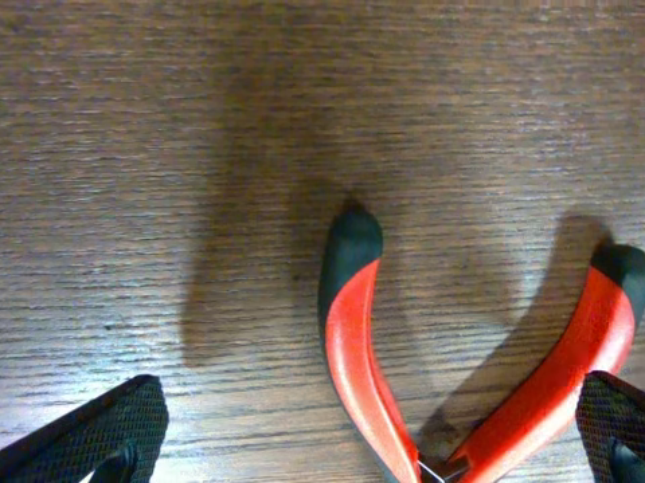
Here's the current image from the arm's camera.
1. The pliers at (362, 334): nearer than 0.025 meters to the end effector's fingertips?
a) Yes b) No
a
